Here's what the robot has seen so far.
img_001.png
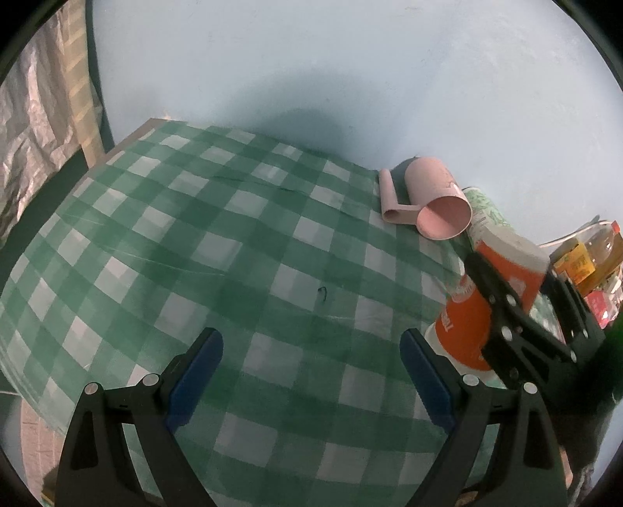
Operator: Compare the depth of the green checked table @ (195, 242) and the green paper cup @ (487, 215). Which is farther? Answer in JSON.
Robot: {"estimate": "green paper cup"}
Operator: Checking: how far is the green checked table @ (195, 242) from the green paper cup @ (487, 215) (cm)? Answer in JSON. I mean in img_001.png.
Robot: {"estimate_cm": 34.2}
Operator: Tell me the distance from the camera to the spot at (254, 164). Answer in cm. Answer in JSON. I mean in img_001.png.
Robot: {"estimate_cm": 25.5}
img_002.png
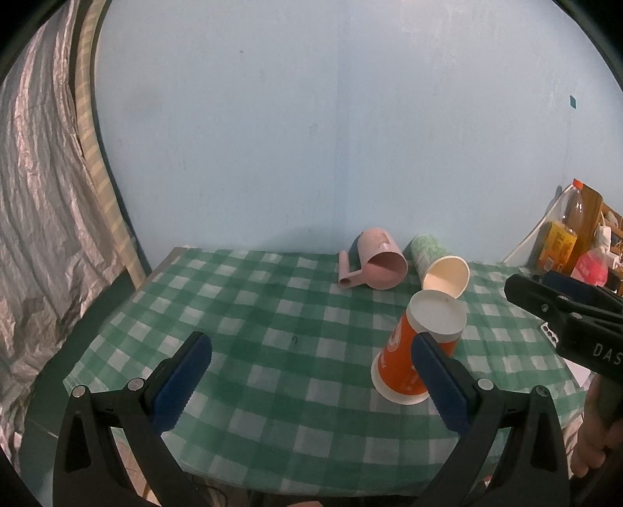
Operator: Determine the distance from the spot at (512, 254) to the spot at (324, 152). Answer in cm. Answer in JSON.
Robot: {"estimate_cm": 50.0}
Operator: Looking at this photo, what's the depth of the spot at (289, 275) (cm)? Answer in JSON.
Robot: {"estimate_cm": 41.1}
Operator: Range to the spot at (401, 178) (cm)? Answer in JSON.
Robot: {"estimate_cm": 38.2}
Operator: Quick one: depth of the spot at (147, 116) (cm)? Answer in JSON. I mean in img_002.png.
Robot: {"estimate_cm": 33.3}
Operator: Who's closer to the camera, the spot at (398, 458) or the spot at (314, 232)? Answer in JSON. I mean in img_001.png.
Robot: {"estimate": "spot at (398, 458)"}
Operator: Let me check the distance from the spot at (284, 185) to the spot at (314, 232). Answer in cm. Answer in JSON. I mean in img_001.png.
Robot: {"estimate_cm": 6.8}
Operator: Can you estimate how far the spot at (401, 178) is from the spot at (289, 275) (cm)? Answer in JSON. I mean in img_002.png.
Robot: {"estimate_cm": 26.2}
